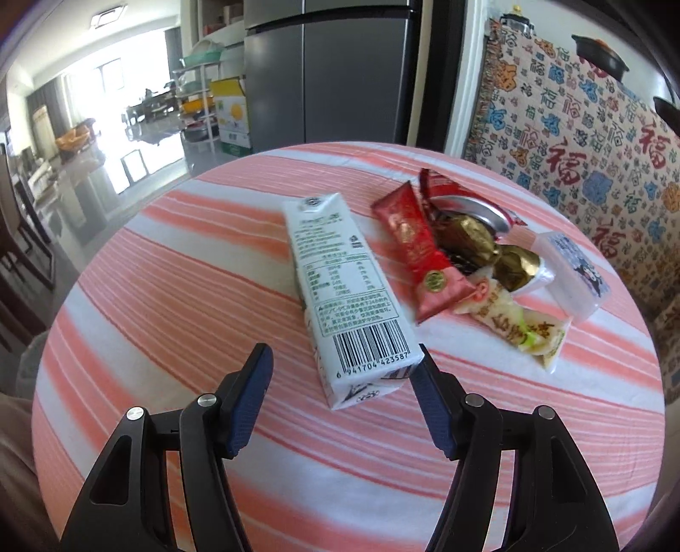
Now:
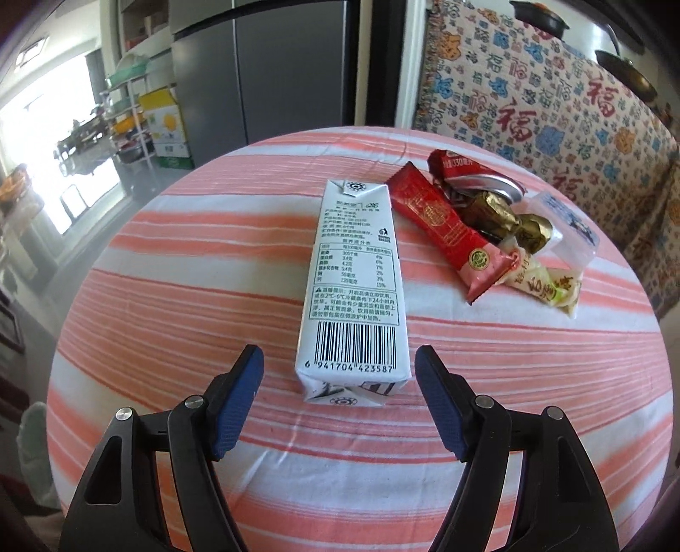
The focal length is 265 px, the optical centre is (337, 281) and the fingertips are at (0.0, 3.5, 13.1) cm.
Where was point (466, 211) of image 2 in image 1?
[444, 234]
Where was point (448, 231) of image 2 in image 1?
[413, 248]
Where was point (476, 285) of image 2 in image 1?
[427, 307]
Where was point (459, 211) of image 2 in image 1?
[440, 233]
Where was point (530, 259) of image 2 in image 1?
[500, 293]
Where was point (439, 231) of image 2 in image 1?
[407, 248]
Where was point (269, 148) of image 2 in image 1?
[296, 153]
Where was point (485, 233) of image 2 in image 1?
[461, 259]
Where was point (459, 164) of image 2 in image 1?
[438, 184]
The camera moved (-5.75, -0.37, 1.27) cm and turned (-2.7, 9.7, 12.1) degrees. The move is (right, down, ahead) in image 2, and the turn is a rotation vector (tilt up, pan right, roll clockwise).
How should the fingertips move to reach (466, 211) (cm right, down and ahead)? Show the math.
In image 1: (444, 234)
Lens distortion: too large to triangulate
Depth by eye ≈ 17.3 cm
Right of the camera ≈ 9.4 cm
Down from the camera ≈ -5.2 cm
Offset = (right, down, depth) - fingertips = (9.4, -5.2, 17.3) - (0.0, 3.5, 13.1) = (9.4, -8.7, 4.2) cm
Between the fingers? no
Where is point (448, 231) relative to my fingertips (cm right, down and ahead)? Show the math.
In image 1: (413, 248)
Lens distortion: small
With the camera's turn undone = (413, 248) rotated by (2.7, -9.7, -12.1) degrees = (357, 226)
Parallax in x = 357 - 448 = -91 px
Pixels from centre = 357 - 337 = 20 px
Depth = (focal length · move right - pixels from centre · move ahead) / parallax = (265 · (-5.75) - 20 · 1.27) / (-91) = (-1523.75 - 25.4) / (-91) = -1549.15 / (-91) = 17.0 cm
Right of the camera ≈ 7.7 cm
Down from the camera ≈ -3.5 cm
Offset = (right, down, depth) - fingertips = (7.7, -3.5, 17.0) - (0.0, 3.5, 13.1) = (7.7, -7.0, 3.9) cm
Between the fingers? no
